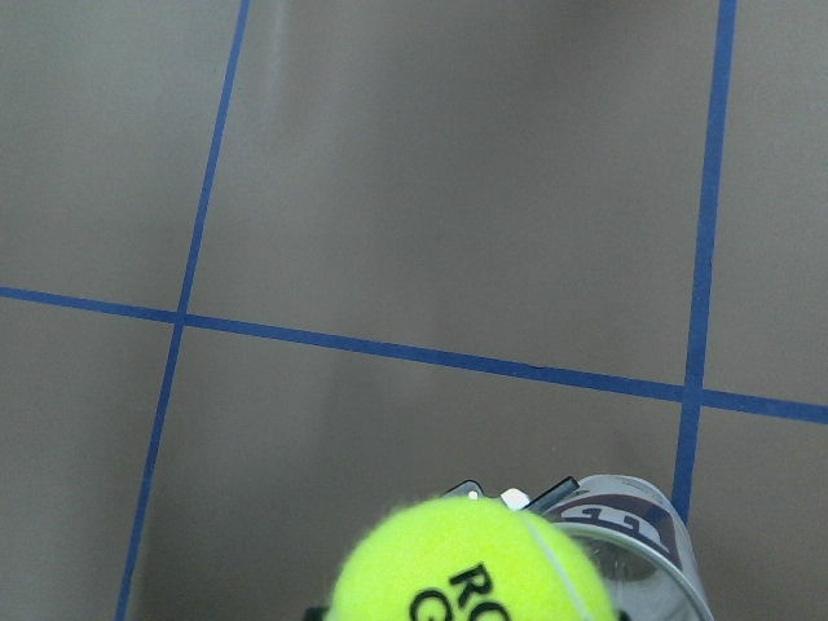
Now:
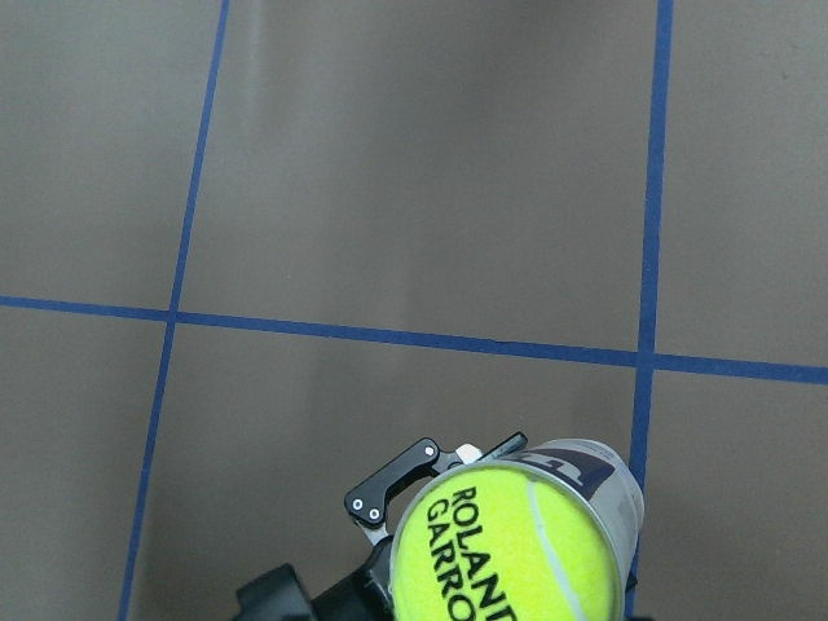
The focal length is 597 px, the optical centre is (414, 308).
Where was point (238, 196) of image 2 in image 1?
[255, 194]
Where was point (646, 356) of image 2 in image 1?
[693, 391]
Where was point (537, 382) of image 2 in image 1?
[573, 411]
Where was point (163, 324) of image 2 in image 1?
[171, 326]
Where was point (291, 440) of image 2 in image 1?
[305, 457]
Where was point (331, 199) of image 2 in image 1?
[356, 204]
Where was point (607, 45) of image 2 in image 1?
[662, 55]
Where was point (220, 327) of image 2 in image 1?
[232, 333]
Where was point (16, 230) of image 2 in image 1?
[16, 218]
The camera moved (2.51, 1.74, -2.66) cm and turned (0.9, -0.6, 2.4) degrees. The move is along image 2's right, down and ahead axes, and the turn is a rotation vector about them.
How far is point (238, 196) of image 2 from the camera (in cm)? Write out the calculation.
In image 1: (255, 194)
Lens distortion: small
Without the rotation = (255, 194) rotated by (-0.9, 0.6, -2.4) degrees = (258, 211)
Shift in x = 258 − 238 = 20 px
Pixels from centre = 258 − 414 = -156 px
Depth = (focal length × move right − pixels from centre × move ahead) ÷ shift = (597 × 2.51 − (-156) × (-2.66)) ÷ 20 = (1498.47 − 414.96) ÷ 20 = 1083.51 ÷ 20 = 54.2 cm
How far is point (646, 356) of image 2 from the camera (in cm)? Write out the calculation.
In image 1: (693, 391)
Lens distortion: small
Without the rotation = (693, 391) rotated by (-0.9, 0.6, -2.4) degrees = (705, 389)
Shift in x = 705 − 646 = 59 px
Pixels from centre = 705 − 414 = 291 px
Depth = (focal length × move right − pixels from centre × move ahead) ÷ shift = (597 × 2.51 − 291 × (-2.66)) ÷ 59 = (1498.47 − (-774.06)) ÷ 59 = 2272.53 ÷ 59 = 38.5 cm
